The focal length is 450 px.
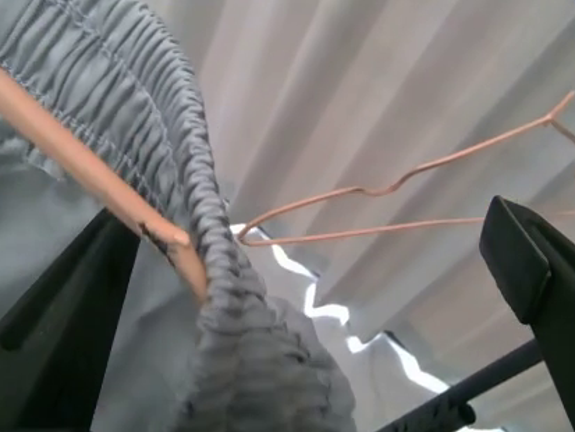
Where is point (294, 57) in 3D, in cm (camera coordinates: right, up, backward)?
(1.6, 41.1, -117.6)

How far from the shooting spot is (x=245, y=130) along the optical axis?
1.38 meters

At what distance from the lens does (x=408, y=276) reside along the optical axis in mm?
1277

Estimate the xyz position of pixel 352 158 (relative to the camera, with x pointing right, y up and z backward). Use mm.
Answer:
(176, 157, -1231)

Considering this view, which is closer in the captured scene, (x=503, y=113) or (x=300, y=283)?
(x=503, y=113)

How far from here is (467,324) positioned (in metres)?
1.31

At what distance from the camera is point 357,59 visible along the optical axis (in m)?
1.10

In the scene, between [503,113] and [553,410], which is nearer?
[503,113]

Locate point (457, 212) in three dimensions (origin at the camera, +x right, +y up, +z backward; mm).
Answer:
(420, 8, -1123)

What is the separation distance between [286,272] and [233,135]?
0.48m

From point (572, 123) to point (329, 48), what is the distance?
564 millimetres

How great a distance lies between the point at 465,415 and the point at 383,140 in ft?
2.55

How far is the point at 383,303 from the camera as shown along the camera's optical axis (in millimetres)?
1350

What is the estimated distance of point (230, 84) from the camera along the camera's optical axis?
1324 millimetres

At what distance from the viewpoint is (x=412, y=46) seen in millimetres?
1017

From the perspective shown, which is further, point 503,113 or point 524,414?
point 524,414

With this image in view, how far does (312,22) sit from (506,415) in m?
1.27

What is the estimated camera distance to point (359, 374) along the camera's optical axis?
4.515 feet

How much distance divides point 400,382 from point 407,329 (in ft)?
0.56

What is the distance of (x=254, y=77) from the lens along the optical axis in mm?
1268

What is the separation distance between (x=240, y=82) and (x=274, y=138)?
189mm
